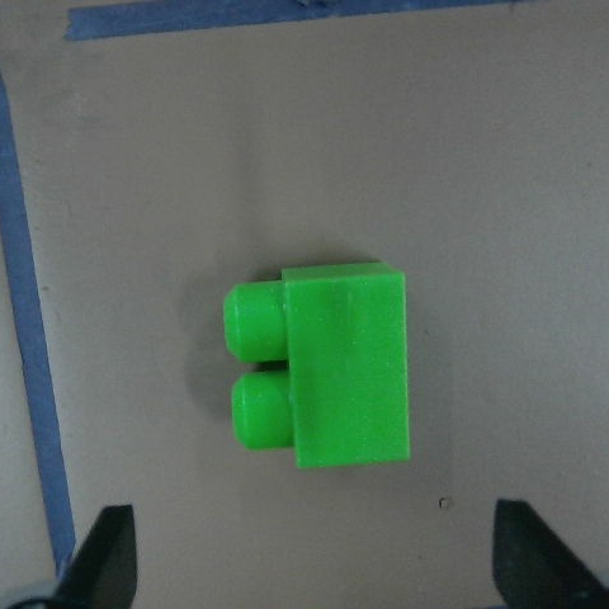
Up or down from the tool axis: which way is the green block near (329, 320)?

up

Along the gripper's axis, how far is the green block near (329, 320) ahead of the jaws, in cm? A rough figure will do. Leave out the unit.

3

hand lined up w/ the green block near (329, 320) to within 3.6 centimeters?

Nope.

